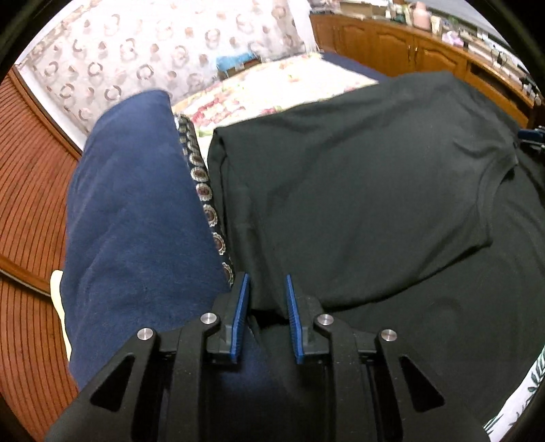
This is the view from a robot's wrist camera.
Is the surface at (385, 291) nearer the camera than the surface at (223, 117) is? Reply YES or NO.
YES
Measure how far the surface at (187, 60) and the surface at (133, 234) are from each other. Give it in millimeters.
1841 mm
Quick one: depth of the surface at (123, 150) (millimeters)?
122 mm
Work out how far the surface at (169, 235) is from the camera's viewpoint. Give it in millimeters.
107 mm
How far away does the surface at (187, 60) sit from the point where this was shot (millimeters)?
1198 mm
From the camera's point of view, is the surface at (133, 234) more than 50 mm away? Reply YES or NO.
YES
